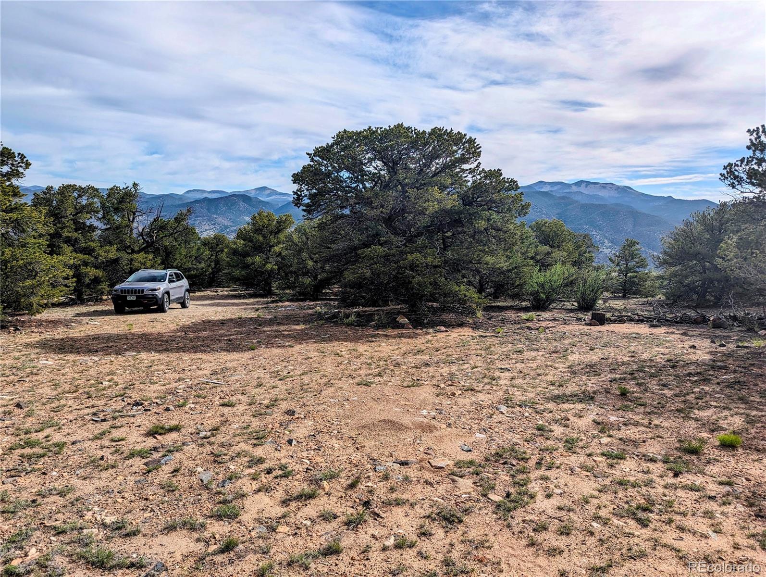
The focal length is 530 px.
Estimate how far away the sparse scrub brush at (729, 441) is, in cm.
492.1
